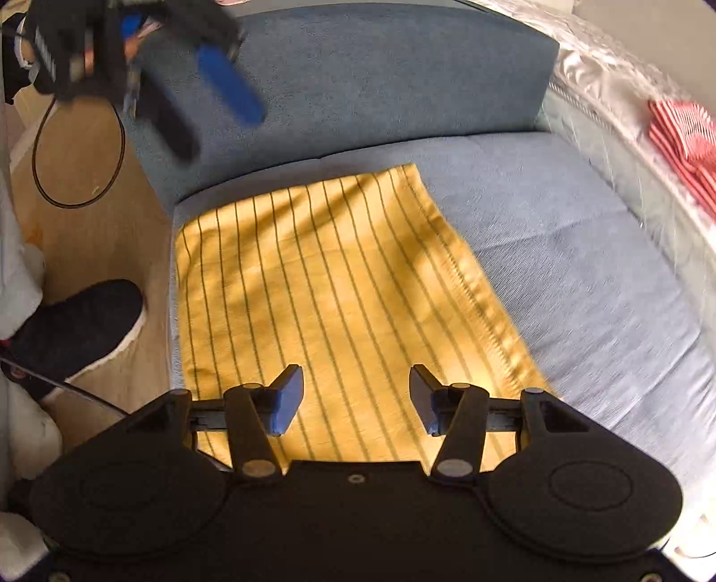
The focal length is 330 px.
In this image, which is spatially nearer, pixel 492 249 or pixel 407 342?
pixel 407 342

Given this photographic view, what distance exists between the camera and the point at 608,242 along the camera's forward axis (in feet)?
1.199

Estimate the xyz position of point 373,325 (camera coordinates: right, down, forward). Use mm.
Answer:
(17, 32, 289)

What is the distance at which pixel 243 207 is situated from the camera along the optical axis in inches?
12.59

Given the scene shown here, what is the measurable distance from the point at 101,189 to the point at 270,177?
455 millimetres

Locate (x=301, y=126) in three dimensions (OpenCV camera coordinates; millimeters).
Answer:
(-64, -199, 368)

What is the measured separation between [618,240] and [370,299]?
0.387 metres

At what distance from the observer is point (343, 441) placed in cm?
23.8

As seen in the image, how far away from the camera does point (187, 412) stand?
73mm

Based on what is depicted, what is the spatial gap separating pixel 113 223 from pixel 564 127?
2.760 feet

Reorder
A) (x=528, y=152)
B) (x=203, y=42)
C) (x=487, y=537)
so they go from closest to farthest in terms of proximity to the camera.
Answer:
(x=487, y=537) < (x=203, y=42) < (x=528, y=152)

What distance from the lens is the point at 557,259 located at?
1.122ft

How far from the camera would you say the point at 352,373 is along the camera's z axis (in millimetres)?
268

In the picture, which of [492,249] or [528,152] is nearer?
[492,249]

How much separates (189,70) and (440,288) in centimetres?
33.9

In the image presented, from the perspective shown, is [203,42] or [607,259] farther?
[607,259]

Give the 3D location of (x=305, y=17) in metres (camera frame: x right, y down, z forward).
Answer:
(-0.051, -0.280, 0.254)

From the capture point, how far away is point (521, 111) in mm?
444

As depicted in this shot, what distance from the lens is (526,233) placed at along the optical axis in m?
0.360

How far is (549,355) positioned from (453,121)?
352mm

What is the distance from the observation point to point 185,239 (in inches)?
11.98

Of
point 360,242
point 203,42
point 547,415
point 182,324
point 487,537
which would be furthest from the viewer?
point 360,242

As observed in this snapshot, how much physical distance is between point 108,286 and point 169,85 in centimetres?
29.7
